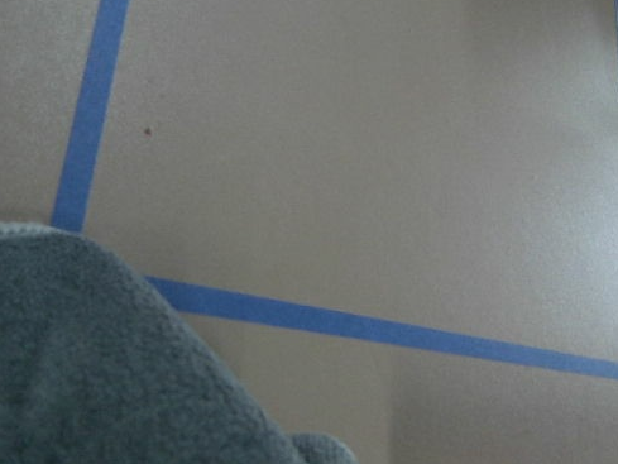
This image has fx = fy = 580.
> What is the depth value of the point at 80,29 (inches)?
roughly 8.1 in
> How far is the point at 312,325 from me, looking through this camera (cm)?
roughly 23.7 cm
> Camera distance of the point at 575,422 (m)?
roughly 0.325 m
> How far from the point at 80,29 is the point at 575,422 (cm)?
roughly 31.1 cm
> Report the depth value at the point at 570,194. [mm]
roughly 376 mm
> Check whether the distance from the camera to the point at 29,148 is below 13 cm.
no
